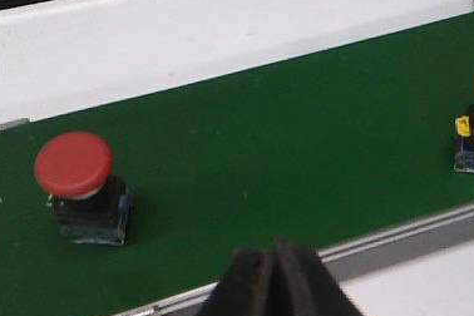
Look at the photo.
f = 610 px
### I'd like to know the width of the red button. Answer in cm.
3.8 cm.

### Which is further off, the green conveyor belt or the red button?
The green conveyor belt.

